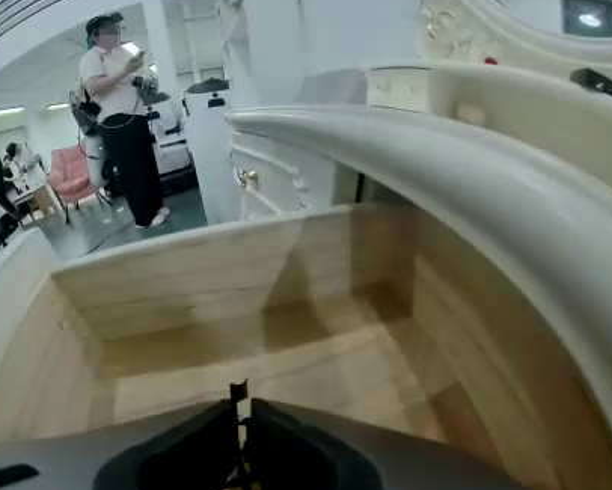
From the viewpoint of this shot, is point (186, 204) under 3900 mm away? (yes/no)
yes
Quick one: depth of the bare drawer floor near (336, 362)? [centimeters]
I'd estimate 14.4 cm.
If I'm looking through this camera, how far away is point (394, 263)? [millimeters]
190 mm.
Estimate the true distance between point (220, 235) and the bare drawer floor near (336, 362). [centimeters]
The distance is about 11.2 cm.
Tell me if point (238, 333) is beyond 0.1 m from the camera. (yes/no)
yes
